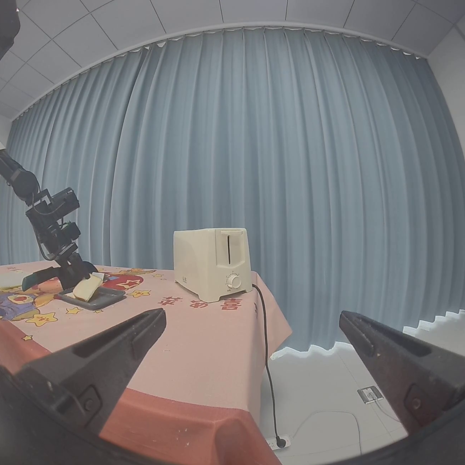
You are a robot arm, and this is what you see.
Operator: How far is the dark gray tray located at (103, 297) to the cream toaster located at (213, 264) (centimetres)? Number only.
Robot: 28.4
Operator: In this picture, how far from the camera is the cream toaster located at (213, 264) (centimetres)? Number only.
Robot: 38.4
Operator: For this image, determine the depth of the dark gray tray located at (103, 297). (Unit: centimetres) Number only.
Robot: 34.4
